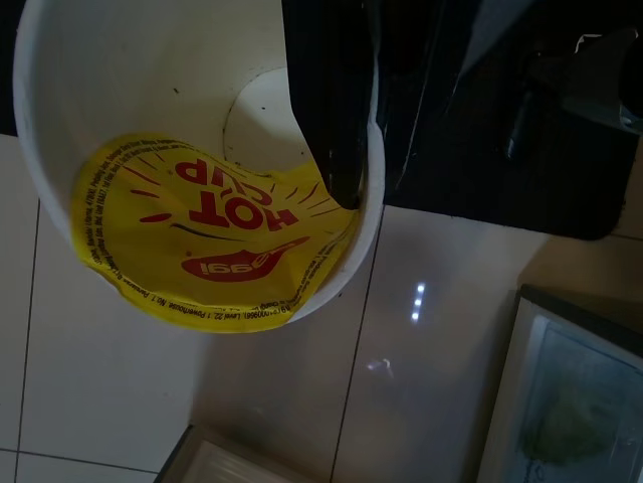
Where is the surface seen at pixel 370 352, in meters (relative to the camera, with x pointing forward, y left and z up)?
(0.727, -0.091, -0.187)

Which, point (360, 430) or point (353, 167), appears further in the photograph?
point (360, 430)

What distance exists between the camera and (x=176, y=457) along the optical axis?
64.1 centimetres

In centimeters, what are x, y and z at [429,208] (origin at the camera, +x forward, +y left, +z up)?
(68.0, -18.7, 7.0)

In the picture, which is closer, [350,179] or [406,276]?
[350,179]

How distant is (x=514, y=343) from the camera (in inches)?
26.57

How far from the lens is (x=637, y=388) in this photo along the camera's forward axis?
0.590m

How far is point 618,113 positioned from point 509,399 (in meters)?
0.464

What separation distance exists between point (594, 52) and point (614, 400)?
49.7cm

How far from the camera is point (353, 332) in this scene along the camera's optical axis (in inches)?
28.44

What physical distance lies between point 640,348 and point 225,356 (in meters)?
0.606

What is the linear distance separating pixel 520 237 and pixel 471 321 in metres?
0.169

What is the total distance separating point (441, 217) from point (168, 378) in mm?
569

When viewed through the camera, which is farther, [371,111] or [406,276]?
[406,276]

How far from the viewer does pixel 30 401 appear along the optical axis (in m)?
0.734

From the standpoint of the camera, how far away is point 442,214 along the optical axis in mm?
682

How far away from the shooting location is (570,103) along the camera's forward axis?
0.510 metres

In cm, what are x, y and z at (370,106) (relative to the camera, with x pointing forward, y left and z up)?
(6.8, -0.9, 2.5)

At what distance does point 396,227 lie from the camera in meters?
0.690

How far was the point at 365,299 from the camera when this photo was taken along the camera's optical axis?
2.334ft

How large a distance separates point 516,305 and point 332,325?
1.089ft
